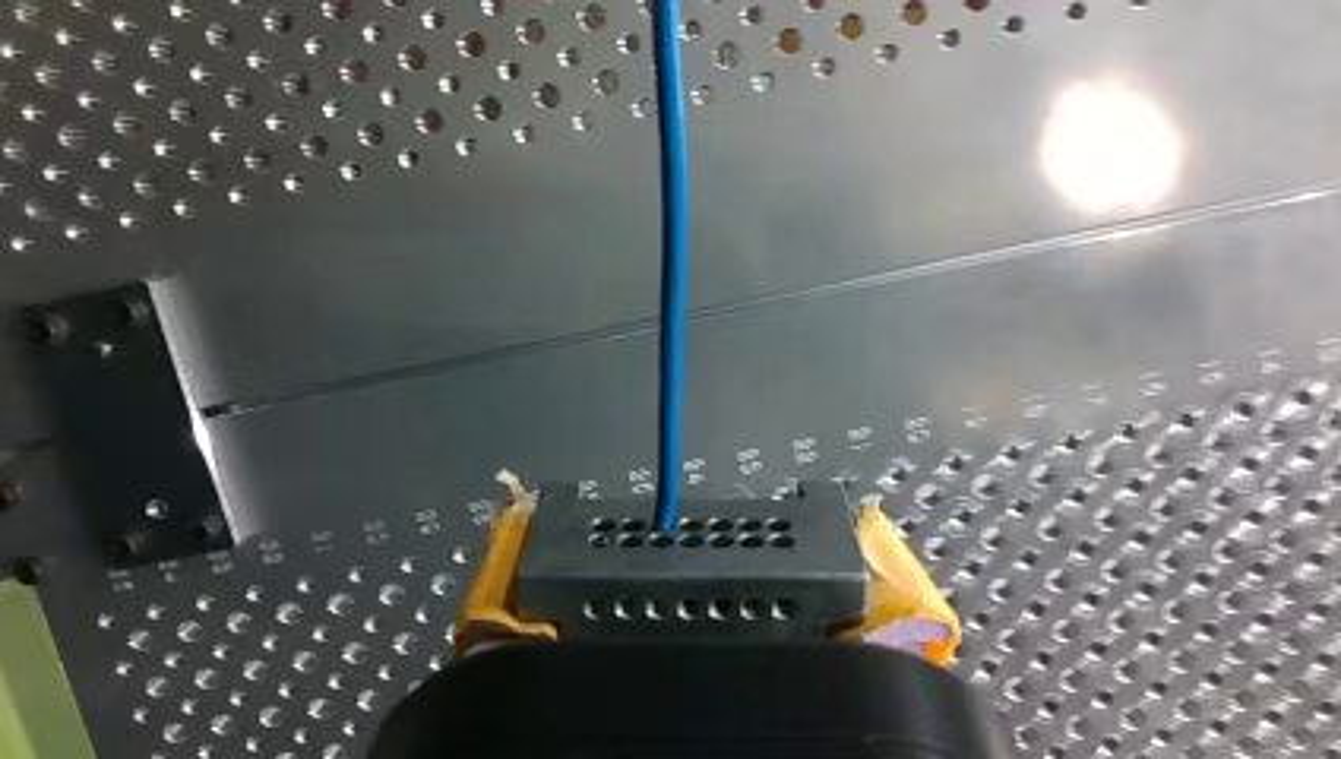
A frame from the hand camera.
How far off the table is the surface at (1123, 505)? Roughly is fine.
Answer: about 0 cm
